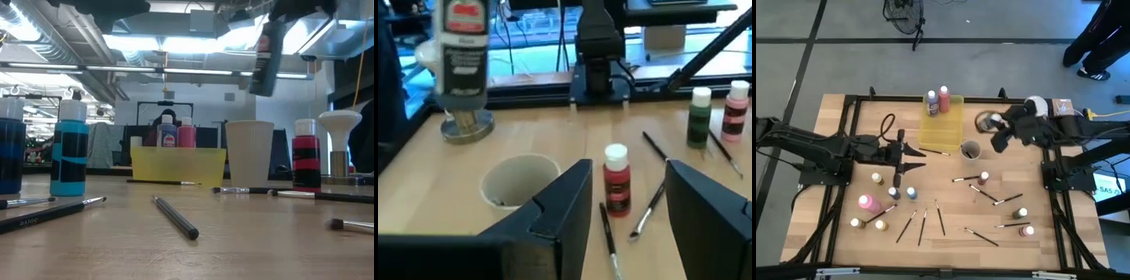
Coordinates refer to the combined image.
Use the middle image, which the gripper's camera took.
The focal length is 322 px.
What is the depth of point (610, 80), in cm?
67.1
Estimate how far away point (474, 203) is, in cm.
45.7
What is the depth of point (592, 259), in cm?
37.1
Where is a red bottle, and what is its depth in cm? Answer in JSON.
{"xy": [616, 179], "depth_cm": 38.4}
